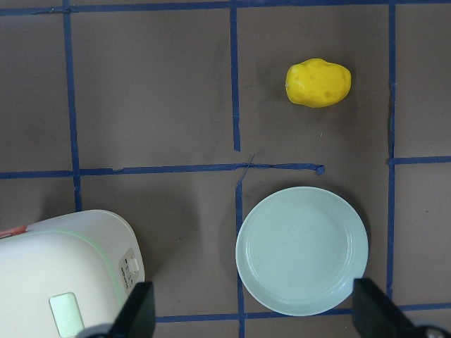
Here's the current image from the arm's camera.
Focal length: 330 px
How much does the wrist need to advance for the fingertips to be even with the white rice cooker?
about 6.2 in

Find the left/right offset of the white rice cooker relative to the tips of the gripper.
left: 6.5 in

